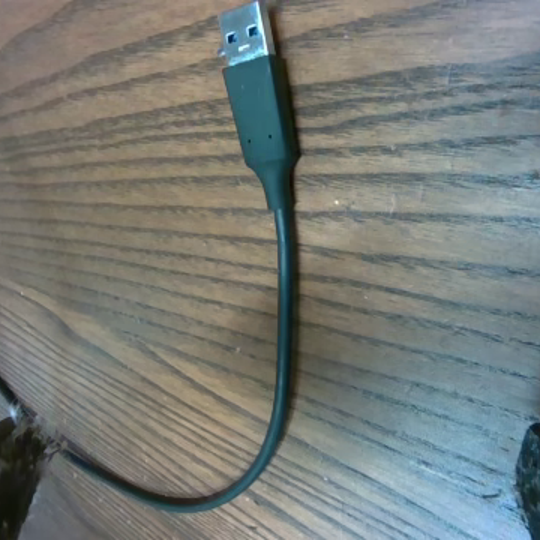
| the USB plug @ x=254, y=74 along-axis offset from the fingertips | 5 centimetres |
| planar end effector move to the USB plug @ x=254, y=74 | 1 centimetre left and 6 centimetres up |
